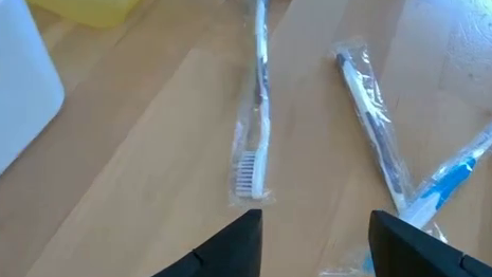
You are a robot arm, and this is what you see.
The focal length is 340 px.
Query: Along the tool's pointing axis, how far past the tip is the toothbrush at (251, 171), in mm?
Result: 101 mm
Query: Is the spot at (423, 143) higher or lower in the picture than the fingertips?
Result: Higher
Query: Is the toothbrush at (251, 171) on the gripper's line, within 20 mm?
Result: No
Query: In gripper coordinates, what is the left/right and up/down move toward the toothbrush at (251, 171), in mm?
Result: Left 30 mm, down 21 mm
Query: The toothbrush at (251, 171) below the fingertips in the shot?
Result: No
